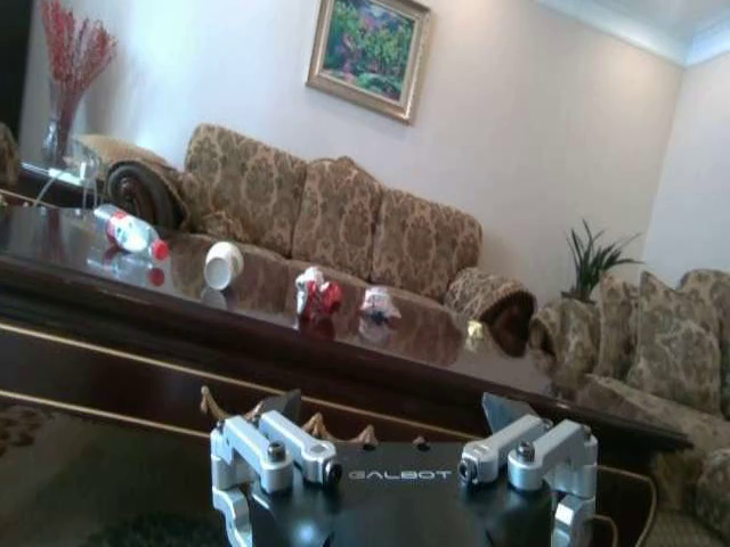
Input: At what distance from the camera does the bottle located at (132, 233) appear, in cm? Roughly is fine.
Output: 89 centimetres
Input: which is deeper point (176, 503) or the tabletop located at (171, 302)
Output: Point (176, 503)
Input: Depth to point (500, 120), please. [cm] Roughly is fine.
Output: 306 centimetres
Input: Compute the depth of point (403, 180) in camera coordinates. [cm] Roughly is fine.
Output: 300 centimetres
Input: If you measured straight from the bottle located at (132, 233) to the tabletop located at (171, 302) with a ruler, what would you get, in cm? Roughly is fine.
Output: 31 centimetres
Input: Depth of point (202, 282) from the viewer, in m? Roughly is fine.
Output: 0.85 metres
